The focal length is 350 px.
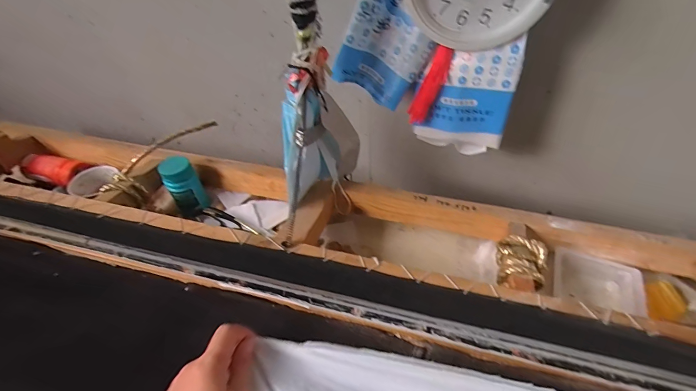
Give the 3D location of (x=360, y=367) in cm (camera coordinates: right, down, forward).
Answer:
(1.4, 18.2, 37.2)

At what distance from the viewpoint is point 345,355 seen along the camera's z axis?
1.248 ft

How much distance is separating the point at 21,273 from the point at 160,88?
45.6 cm

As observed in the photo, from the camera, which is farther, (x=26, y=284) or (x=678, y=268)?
(x=26, y=284)

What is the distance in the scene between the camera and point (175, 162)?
53.4 cm

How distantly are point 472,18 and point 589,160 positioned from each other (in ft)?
1.145

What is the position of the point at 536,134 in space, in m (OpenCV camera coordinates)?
(0.310, -0.100, 0.564)

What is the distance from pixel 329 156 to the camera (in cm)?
49.0

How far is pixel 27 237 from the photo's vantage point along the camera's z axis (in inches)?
21.00

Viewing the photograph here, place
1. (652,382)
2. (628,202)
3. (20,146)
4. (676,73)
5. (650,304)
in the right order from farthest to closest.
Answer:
(20,146)
(628,202)
(676,73)
(650,304)
(652,382)

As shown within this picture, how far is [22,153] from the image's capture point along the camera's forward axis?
0.630m

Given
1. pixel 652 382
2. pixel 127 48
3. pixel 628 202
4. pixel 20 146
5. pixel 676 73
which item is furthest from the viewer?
pixel 127 48

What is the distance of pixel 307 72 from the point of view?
1.273 ft

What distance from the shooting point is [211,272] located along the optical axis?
0.483 metres

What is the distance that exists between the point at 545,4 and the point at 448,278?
0.302 metres

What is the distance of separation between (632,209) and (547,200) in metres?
0.125

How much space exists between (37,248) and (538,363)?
696 mm

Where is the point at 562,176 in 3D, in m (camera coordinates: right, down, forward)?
(0.373, -0.034, 0.593)

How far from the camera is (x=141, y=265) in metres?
0.502

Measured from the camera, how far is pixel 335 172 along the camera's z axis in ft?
1.670

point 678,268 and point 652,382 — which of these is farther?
point 678,268

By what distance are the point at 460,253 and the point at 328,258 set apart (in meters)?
0.213

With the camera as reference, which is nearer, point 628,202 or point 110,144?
point 628,202
